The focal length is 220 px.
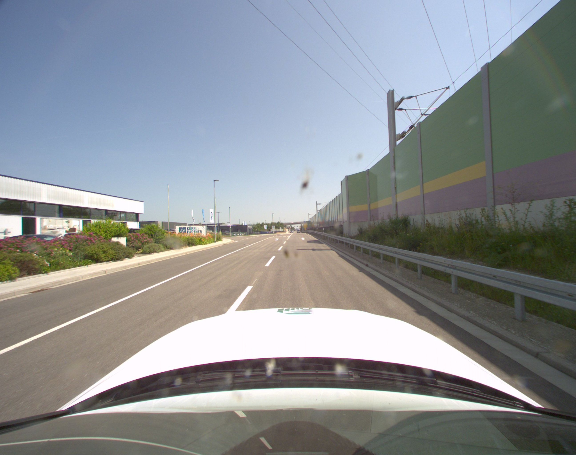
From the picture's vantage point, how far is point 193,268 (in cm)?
906

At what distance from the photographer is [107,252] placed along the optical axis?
11091 millimetres

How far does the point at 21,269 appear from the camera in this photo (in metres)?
7.70

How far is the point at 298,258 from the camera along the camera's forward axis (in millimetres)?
10825

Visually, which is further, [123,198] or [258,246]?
[123,198]

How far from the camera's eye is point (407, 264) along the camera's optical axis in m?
7.81

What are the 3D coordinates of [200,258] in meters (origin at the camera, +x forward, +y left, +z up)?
(12.61, 5.34, -1.88)

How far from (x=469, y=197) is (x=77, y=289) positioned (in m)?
13.6

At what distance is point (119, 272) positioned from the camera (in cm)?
953

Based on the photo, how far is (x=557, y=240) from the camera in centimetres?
432

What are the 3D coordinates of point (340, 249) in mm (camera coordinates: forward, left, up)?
(14360, -3224, -1535)

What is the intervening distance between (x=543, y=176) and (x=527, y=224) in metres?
1.26

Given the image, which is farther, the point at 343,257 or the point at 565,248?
the point at 343,257

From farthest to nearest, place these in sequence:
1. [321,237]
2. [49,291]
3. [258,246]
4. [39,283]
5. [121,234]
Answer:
[321,237], [258,246], [121,234], [39,283], [49,291]

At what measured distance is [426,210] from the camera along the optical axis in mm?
10394

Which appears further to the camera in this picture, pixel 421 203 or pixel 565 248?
pixel 421 203

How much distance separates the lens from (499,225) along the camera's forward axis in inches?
226

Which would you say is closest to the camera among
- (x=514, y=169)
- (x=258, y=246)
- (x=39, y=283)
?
(x=514, y=169)

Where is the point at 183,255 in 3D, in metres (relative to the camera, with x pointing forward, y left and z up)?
(15.11, 7.65, -2.05)

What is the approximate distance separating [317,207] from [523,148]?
63330 millimetres

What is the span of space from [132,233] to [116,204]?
22.3 meters

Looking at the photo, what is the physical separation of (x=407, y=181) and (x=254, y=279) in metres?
10.6

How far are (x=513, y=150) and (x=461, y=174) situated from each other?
198cm
